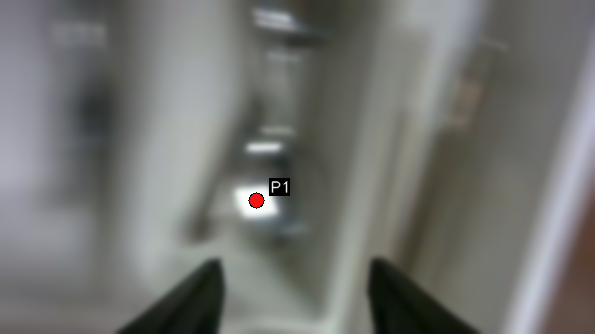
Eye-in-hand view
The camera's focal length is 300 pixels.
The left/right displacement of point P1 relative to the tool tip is 25 mm to the left.
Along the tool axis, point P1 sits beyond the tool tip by 84 mm.
